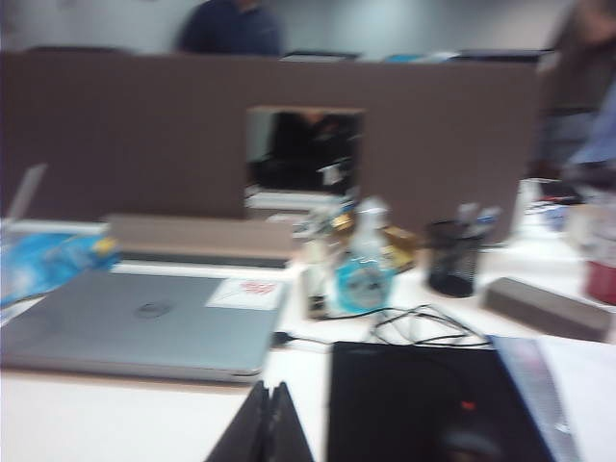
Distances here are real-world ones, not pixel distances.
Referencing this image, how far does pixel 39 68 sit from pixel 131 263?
15.57 inches

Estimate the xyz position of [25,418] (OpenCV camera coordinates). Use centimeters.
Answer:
(-27.1, 17.8, 41.2)

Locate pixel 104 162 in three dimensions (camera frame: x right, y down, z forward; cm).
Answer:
(-40.3, -13.0, 84.9)

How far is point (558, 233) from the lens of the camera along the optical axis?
3.285 feet

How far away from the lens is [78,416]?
1.370ft

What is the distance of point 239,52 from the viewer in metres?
2.149

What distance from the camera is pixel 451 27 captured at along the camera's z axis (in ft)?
13.408

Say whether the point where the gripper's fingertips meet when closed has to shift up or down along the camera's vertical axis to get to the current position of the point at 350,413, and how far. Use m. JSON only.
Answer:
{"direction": "down", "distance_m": 0.142}

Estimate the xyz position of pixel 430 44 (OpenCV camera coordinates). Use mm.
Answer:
(1106, -1746, 4153)

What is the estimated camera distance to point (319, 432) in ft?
1.333

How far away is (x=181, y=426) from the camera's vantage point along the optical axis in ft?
1.338

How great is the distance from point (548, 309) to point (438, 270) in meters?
0.164

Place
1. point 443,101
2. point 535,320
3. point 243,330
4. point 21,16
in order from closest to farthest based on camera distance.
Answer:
point 243,330 → point 535,320 → point 443,101 → point 21,16

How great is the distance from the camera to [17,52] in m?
0.793

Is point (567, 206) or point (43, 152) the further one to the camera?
point (567, 206)

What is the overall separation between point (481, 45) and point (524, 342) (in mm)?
4239

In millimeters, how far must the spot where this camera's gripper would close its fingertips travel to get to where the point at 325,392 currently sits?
388

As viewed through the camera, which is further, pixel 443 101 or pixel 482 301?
pixel 443 101

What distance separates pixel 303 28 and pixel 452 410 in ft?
13.856

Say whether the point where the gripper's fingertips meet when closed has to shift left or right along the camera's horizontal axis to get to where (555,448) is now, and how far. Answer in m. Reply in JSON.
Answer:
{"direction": "right", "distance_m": 0.216}

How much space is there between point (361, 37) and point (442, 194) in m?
3.805

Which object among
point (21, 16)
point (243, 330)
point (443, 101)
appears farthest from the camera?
point (21, 16)

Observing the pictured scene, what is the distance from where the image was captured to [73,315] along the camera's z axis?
0.553 meters

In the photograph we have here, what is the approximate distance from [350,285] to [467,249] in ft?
0.650

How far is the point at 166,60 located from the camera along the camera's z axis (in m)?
0.777

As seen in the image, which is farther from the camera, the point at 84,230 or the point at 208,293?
the point at 84,230

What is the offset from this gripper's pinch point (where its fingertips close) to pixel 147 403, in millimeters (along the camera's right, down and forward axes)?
(-155, 136, 340)
